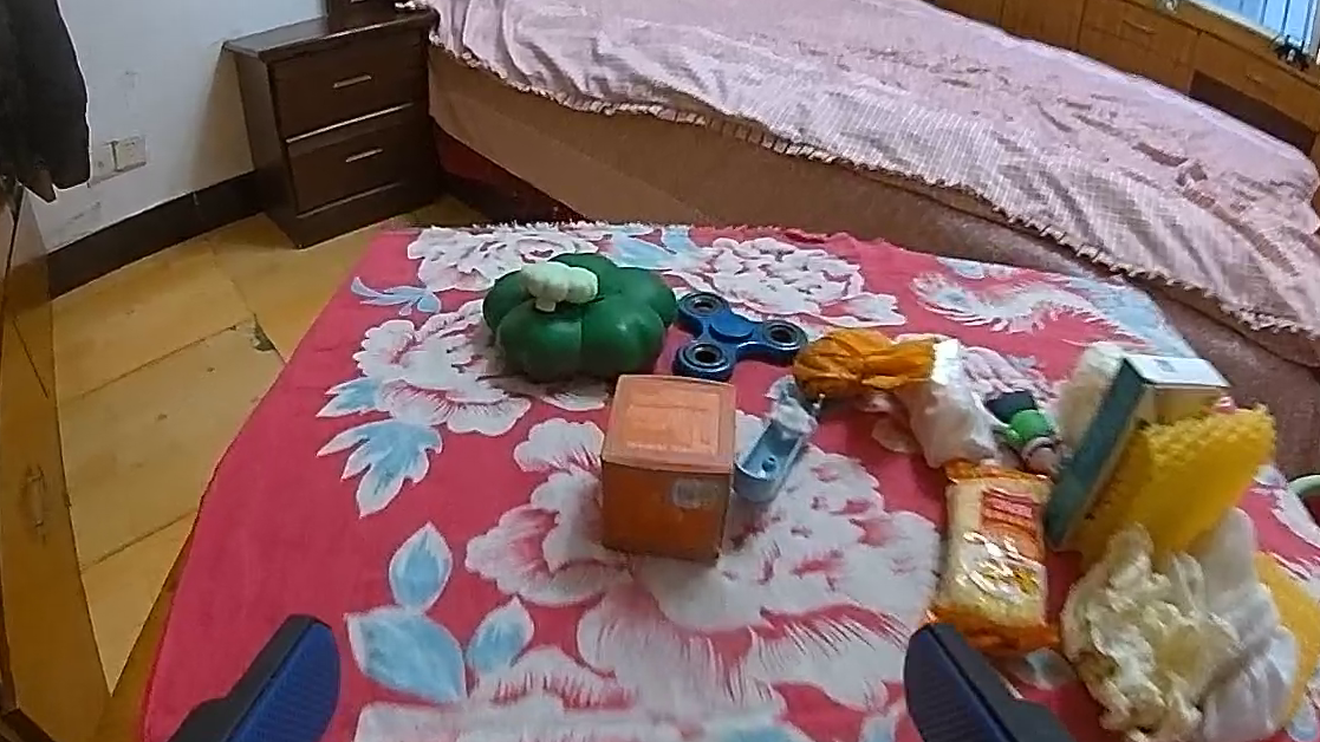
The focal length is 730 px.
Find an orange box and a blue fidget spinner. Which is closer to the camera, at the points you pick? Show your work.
Orange box: at (670, 425), depth ≈ 25.0 cm
Blue fidget spinner: at (723, 336), depth ≈ 35.9 cm
Depths: 25.0 < 35.9
Closer: orange box
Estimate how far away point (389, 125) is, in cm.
159.3
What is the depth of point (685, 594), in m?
0.249
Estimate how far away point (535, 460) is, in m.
0.300
